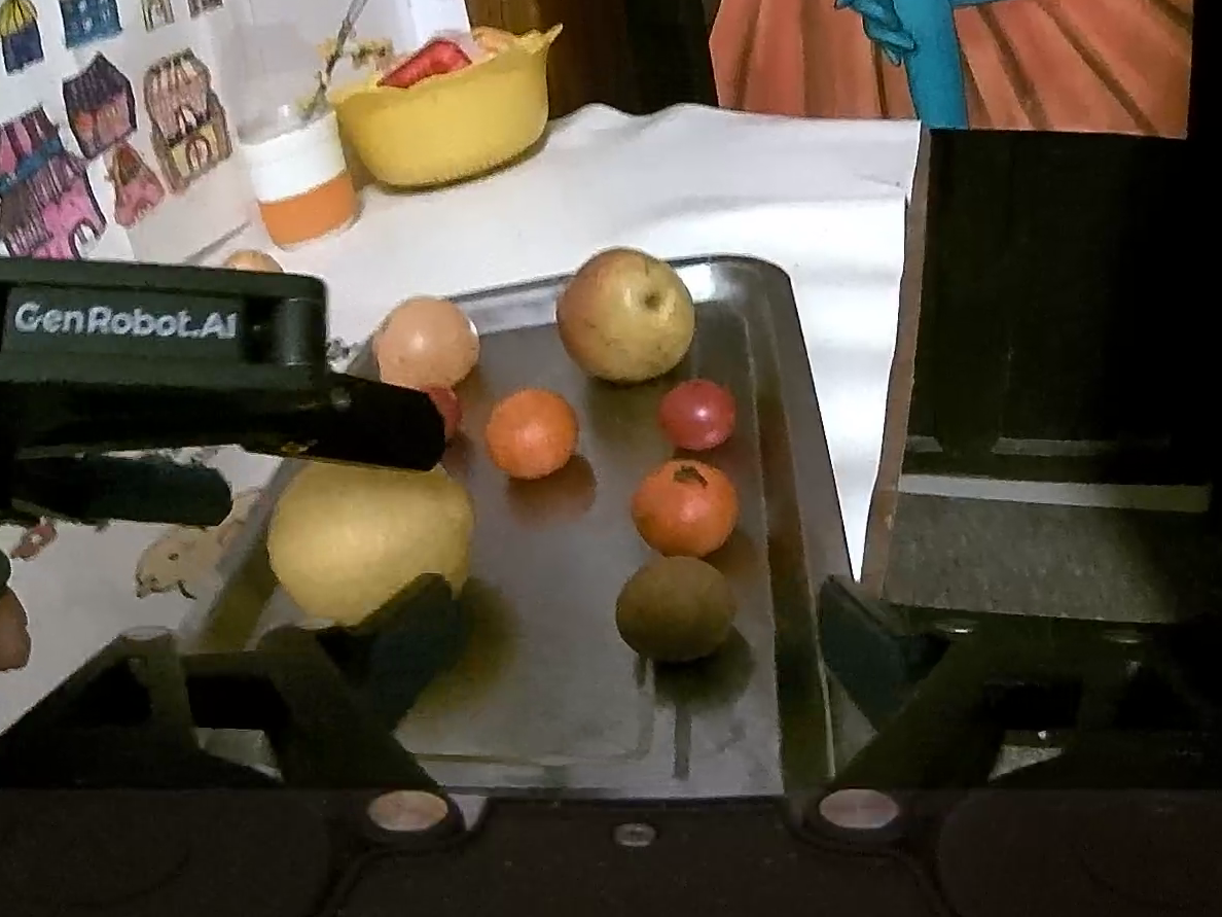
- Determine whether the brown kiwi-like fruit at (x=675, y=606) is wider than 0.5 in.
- yes
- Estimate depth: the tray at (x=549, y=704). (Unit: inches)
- approx. 7.5 in
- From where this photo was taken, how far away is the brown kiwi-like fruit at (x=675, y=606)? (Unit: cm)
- approx. 18.3 cm
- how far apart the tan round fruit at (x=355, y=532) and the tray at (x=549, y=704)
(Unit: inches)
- approx. 2.7 in
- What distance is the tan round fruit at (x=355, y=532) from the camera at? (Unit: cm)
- approx. 19.5 cm
